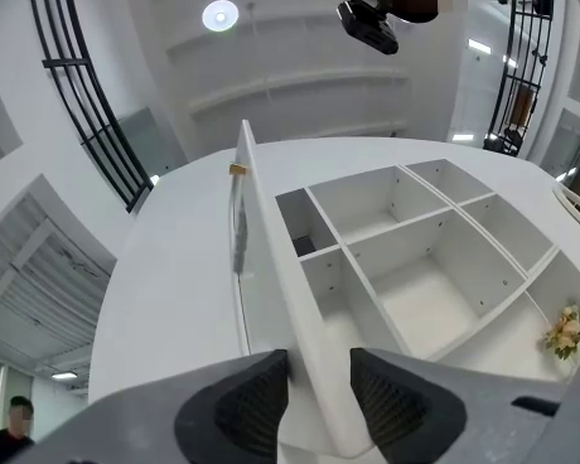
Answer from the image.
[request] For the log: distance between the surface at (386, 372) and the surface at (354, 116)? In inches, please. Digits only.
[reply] 215.0
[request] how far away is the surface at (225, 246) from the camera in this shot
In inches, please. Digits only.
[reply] 36.5
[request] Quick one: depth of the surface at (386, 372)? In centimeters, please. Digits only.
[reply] 6.5
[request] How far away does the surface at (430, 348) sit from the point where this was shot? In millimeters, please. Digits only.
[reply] 404
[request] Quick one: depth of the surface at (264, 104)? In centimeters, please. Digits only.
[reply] 399.7
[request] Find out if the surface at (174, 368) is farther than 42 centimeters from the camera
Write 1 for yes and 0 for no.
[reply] 1
